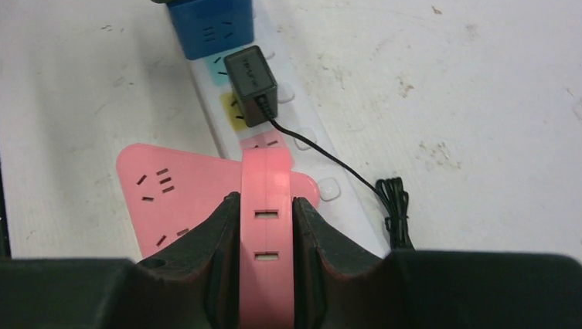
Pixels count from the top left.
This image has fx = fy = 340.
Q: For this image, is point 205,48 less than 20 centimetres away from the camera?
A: No.
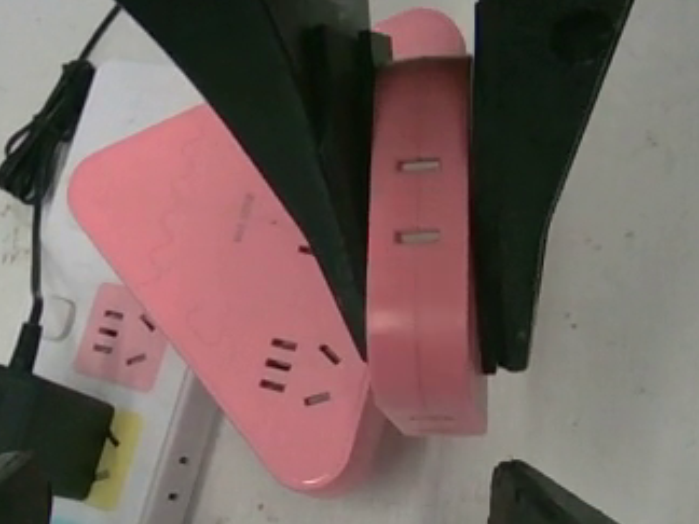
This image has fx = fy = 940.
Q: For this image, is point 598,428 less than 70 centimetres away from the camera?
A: Yes.
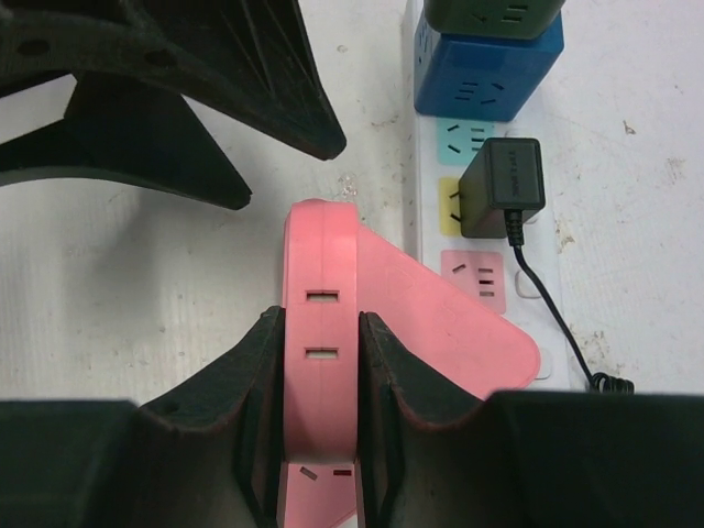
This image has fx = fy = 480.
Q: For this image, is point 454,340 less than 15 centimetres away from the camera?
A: No.
